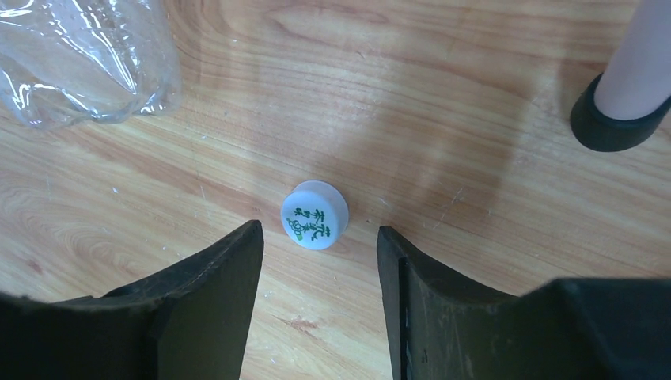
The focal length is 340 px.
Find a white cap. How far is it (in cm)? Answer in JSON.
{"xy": [315, 211], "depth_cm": 14.6}
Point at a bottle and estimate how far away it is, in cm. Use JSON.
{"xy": [89, 61], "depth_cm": 11.7}
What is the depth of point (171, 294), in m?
0.071
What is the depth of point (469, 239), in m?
0.138
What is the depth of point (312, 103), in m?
0.141
